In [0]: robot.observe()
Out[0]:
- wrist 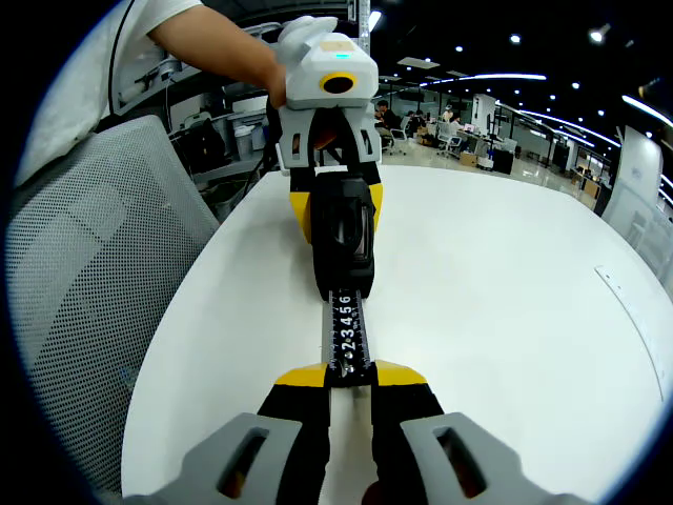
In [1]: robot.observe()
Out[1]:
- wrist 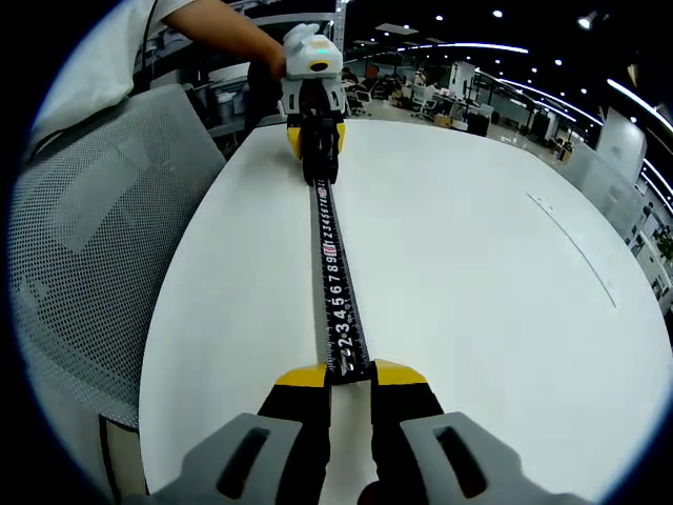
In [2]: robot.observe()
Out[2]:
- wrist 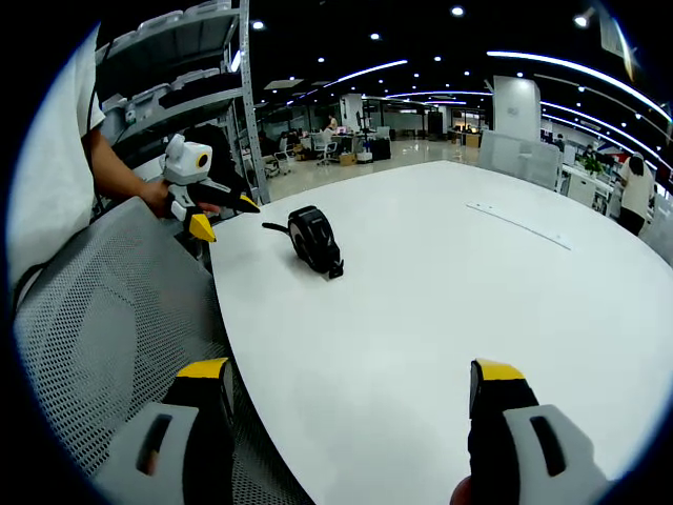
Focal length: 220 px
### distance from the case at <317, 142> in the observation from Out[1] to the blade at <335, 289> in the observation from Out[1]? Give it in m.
I get 0.198 m.

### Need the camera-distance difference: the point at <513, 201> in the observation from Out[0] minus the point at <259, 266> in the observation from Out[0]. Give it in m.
The gap is 0.166 m.

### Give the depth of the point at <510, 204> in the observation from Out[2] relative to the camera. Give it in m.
The depth is 0.505 m.

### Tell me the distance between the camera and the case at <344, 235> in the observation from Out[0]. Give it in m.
0.156 m from the camera.

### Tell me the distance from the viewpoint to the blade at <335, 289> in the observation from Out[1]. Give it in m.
Approximately 0.155 m.

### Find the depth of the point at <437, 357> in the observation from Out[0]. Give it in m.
That's 0.131 m.

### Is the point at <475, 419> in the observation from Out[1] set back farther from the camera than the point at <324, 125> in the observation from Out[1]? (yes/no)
no

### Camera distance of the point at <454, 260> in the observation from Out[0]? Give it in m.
Around 0.215 m.

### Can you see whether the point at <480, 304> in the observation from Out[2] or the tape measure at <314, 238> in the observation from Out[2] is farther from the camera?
Probably the tape measure at <314, 238> in the observation from Out[2].

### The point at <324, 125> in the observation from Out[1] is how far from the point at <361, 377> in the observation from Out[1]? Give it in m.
Approximately 0.279 m.

